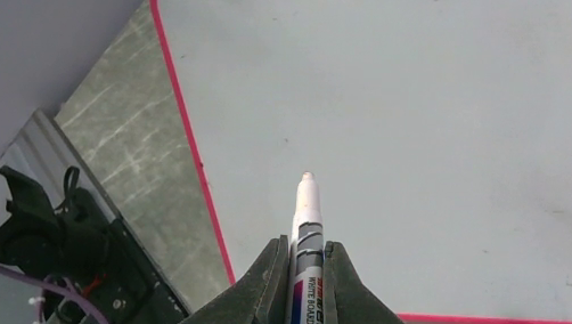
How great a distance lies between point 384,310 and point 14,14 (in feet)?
2.428

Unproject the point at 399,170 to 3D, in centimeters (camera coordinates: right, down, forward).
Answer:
(7.8, 0.6, 33.4)

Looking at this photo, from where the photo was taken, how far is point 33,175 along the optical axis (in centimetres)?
72.4

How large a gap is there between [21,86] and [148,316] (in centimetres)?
42.0

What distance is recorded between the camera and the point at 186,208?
557 mm

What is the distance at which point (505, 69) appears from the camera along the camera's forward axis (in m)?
0.281

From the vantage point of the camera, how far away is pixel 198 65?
0.371 m

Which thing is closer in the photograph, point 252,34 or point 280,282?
point 280,282

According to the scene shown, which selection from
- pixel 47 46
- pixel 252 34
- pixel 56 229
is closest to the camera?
pixel 252 34

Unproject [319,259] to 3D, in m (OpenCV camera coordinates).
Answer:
(0.009, 0.026, 0.131)

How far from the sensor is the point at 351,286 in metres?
0.104

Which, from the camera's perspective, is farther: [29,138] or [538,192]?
[29,138]

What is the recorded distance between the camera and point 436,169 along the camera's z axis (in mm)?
322

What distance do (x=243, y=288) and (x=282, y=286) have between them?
1.2cm

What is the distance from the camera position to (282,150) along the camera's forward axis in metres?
0.367

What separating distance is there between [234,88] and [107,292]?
0.319 m

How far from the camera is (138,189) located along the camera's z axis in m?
0.607

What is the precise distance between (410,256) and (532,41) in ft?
0.551

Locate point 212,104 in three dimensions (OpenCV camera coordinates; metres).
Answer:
(-0.054, -0.042, 0.378)

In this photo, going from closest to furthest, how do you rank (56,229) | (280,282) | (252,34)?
(280,282) < (252,34) < (56,229)

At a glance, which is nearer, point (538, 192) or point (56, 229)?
point (538, 192)

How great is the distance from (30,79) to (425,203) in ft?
2.089

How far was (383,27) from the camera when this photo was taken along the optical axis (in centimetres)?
30.4
